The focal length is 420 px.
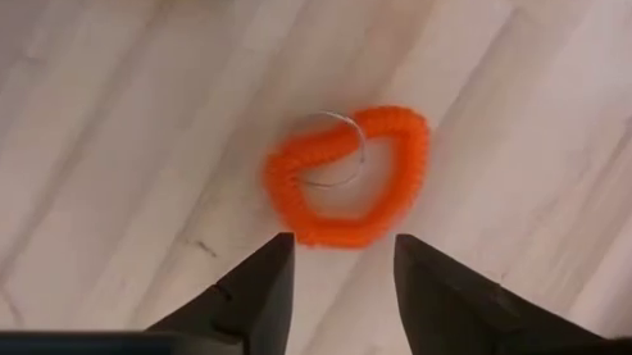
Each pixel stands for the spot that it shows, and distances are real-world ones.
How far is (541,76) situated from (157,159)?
131 millimetres

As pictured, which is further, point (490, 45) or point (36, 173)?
point (490, 45)

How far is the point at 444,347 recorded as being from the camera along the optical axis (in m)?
0.077

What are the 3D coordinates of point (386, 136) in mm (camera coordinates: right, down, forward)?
(23, -13, 134)

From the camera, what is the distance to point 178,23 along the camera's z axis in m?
0.116

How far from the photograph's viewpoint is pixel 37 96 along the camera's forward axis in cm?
11.2

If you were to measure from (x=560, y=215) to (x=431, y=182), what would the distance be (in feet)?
0.187

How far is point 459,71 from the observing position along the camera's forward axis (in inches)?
5.40

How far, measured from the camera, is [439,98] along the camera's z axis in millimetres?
137

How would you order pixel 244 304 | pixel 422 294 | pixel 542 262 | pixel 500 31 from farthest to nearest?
pixel 542 262, pixel 500 31, pixel 422 294, pixel 244 304

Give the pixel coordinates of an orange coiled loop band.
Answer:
(348, 176)

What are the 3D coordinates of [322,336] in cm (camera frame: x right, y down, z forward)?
(0.2, 5.6, 14.5)

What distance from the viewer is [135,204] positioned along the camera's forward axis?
4.84 inches

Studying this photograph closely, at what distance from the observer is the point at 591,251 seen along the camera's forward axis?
0.164 m

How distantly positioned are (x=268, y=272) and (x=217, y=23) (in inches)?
2.97

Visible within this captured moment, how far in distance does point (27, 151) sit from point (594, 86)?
0.611 feet

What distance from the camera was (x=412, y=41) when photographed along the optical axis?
132 mm

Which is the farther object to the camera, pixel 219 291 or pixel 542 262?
pixel 542 262
